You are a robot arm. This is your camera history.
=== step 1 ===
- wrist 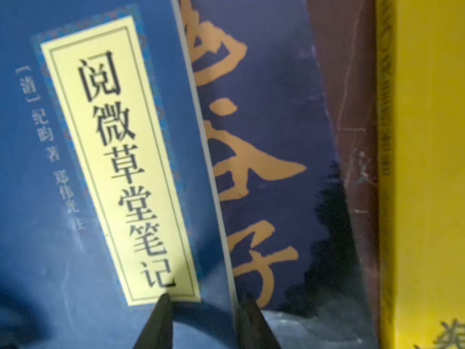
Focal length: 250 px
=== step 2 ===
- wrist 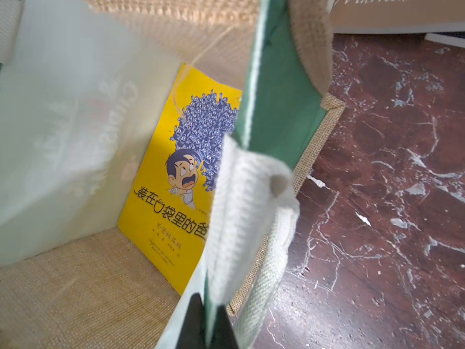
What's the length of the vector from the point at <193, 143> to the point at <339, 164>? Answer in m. 0.153m
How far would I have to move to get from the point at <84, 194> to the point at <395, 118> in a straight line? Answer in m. 0.316m
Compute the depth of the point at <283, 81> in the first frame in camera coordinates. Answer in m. 0.078m
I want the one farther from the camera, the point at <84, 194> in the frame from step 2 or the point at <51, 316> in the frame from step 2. The point at <84, 194> in the frame from step 2
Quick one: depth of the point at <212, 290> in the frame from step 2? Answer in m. 0.077m
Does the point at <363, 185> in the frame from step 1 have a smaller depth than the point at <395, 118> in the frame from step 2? Yes
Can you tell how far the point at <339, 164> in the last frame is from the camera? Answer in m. 0.270m
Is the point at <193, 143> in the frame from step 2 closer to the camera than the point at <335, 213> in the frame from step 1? No
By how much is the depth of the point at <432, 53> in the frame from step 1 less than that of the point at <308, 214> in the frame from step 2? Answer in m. 0.204m
